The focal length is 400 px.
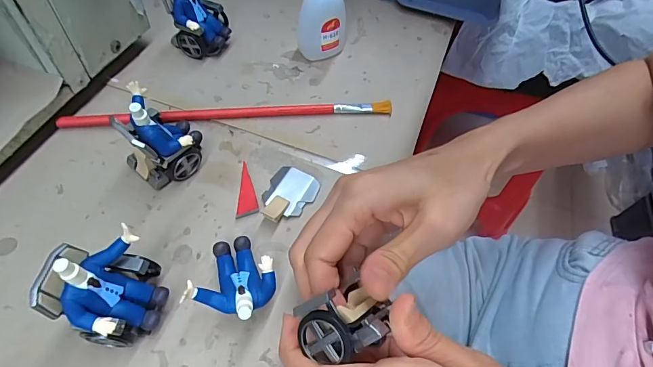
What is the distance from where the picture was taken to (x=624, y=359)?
261mm

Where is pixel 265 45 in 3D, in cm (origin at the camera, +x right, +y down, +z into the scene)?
(-5.9, -13.3, 38.7)

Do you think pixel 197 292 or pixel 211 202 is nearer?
pixel 197 292

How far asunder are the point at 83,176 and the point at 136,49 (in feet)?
0.45

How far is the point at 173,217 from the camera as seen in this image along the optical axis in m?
0.28

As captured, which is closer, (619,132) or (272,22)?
(619,132)

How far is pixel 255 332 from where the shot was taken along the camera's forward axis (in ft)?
0.79

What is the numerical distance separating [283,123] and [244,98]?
1.77 inches

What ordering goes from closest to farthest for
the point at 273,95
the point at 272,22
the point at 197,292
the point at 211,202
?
1. the point at 197,292
2. the point at 211,202
3. the point at 273,95
4. the point at 272,22

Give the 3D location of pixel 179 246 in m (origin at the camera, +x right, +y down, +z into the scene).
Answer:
(-0.098, 0.042, 0.267)

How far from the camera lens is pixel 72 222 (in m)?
0.27

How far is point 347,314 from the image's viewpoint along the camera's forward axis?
184 mm

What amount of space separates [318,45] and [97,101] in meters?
0.20

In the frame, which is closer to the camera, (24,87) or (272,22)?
(24,87)

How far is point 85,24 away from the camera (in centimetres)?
30.0

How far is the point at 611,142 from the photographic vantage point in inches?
12.16

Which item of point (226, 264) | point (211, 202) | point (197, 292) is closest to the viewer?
point (197, 292)

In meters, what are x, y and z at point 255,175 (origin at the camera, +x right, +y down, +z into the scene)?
(-0.053, -0.006, 0.301)

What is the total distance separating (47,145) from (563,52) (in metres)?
0.66

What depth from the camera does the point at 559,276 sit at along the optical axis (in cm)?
34.2

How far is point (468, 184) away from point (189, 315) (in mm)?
179

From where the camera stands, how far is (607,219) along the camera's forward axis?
4.015 feet

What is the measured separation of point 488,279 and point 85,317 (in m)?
0.33
